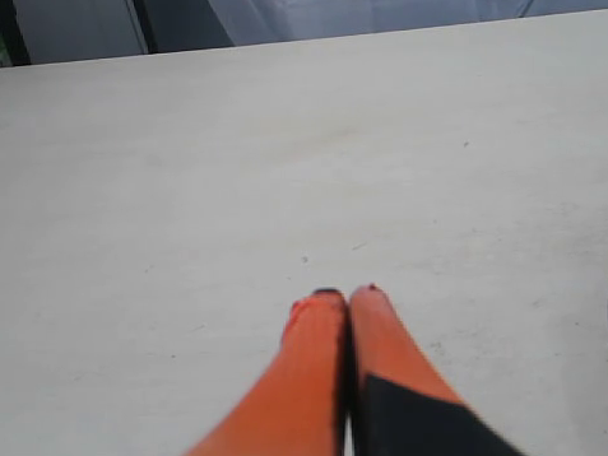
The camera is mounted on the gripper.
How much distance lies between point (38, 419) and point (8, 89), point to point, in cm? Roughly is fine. 46 centimeters
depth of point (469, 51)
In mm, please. 622 millimeters
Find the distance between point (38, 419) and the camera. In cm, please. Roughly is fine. 34 centimeters
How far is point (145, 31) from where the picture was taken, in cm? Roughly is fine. 97 centimeters
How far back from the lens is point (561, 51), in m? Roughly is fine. 0.59 meters
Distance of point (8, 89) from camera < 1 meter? yes
